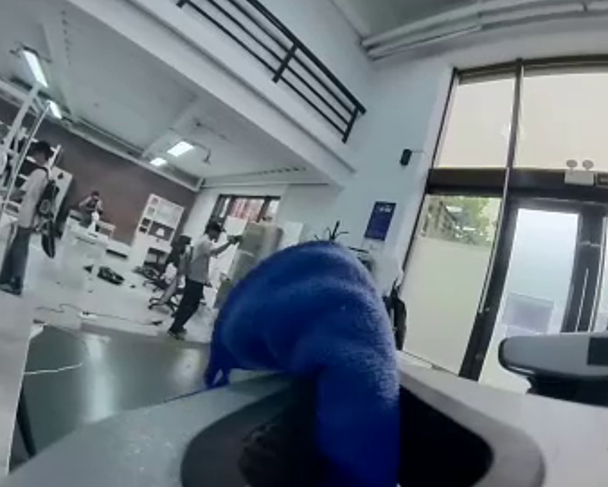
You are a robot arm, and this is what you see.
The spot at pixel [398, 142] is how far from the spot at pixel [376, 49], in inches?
76.6in
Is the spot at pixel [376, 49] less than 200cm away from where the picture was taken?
no
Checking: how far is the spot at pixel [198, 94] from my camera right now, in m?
2.451m
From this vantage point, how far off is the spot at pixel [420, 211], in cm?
291.8cm
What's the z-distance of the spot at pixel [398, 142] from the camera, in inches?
123.0in
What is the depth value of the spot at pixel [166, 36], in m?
1.961m
